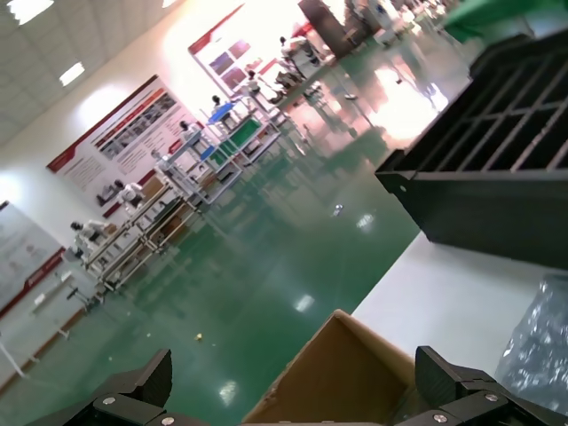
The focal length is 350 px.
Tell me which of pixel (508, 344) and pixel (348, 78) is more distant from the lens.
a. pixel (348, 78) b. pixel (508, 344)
a
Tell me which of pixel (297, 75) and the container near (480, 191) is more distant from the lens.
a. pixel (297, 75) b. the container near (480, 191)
a
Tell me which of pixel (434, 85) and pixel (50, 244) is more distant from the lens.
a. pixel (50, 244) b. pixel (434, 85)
a
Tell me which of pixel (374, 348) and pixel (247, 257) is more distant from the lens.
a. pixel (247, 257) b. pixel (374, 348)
a
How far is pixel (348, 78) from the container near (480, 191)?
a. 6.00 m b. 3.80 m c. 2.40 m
a
